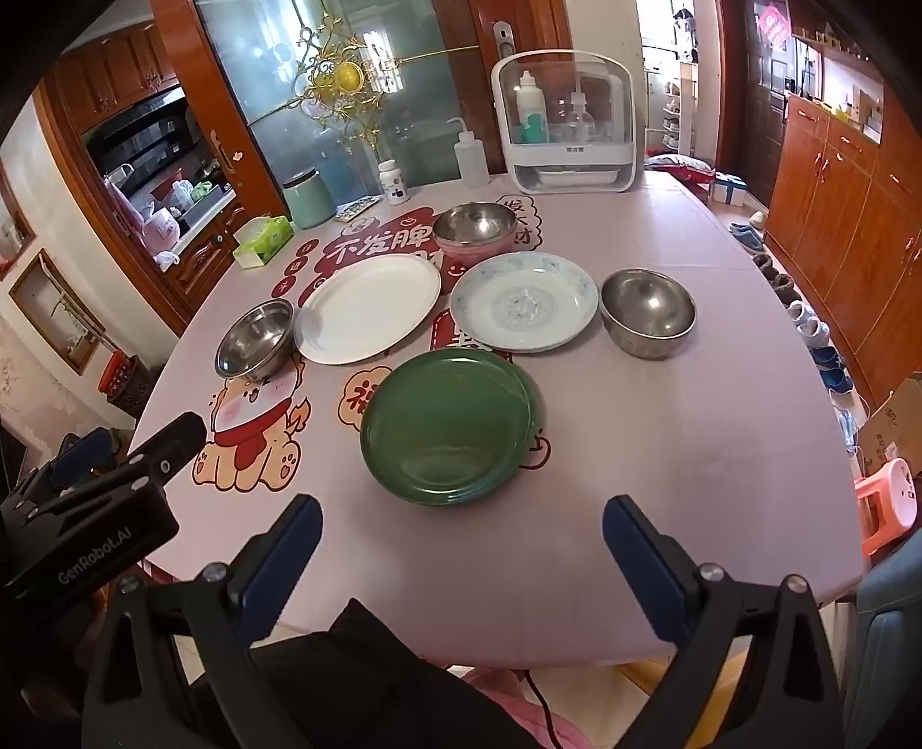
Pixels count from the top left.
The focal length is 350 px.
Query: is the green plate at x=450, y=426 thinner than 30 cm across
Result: Yes.
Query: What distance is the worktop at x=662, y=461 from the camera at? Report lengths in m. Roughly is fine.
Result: About 0.29 m.
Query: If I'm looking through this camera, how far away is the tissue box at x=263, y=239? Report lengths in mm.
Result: About 662 mm.
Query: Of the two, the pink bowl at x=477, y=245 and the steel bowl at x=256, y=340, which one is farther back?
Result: The steel bowl.
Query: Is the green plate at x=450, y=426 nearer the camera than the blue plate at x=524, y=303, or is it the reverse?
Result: The green plate.
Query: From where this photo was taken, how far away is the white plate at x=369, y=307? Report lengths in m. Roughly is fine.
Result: About 0.49 m.
